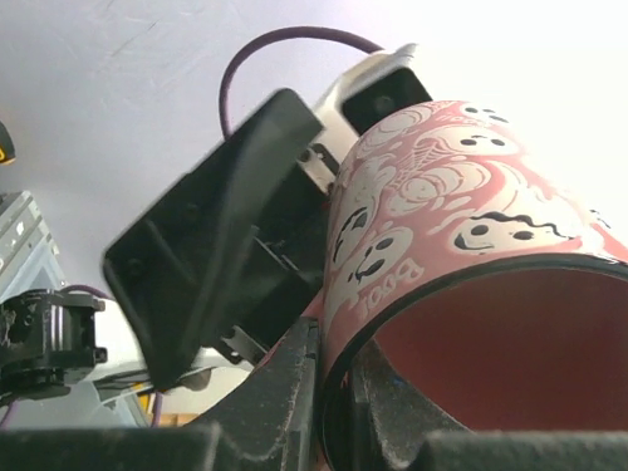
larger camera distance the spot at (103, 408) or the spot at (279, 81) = the spot at (103, 408)
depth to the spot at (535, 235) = 11 cm
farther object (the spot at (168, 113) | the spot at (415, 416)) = the spot at (168, 113)
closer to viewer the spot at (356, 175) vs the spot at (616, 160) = the spot at (356, 175)
